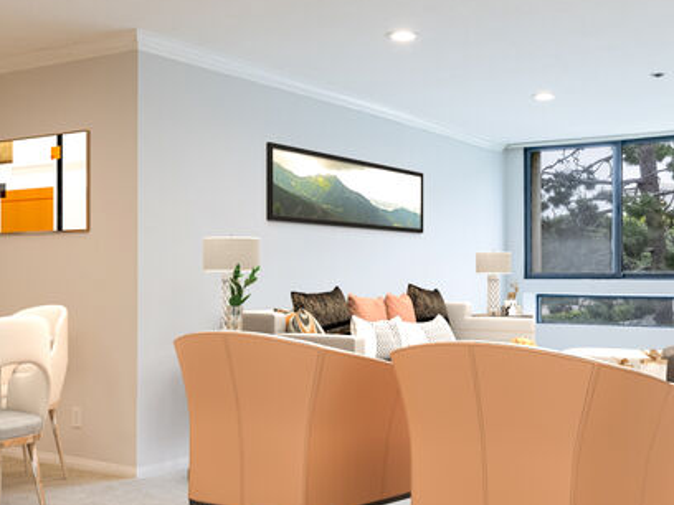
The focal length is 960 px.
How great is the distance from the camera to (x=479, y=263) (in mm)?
8624

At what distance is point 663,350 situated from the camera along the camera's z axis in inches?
292

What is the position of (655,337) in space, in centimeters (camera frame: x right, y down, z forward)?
(300, 80, 879)

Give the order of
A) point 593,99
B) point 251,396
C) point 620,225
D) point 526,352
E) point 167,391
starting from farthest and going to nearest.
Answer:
point 620,225 → point 593,99 → point 167,391 → point 251,396 → point 526,352

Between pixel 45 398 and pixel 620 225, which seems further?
pixel 620 225

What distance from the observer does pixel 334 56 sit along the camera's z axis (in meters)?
6.13

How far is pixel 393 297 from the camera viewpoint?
24.7 ft

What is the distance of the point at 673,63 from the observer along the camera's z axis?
20.0 ft

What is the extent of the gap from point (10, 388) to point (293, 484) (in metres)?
1.71

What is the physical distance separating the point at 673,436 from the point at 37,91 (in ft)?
14.7

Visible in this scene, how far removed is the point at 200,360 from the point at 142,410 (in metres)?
1.89

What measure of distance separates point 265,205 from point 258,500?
3.03 meters

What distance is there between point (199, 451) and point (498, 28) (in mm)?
2929

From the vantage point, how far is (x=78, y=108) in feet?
19.4

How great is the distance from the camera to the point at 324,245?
7.15m

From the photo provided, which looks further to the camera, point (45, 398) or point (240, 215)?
point (240, 215)

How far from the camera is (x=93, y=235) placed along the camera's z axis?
19.1ft

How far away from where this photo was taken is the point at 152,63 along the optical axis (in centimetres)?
574

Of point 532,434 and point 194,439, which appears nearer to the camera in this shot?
point 532,434

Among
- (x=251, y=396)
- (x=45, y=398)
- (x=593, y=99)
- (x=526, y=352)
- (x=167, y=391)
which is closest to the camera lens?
(x=526, y=352)

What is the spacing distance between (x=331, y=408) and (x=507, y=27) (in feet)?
8.84

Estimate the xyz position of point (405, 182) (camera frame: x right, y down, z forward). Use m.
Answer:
(0.60, -0.59, 8.17)

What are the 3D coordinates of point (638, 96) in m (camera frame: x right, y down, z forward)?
(2.31, -1.18, 7.17)
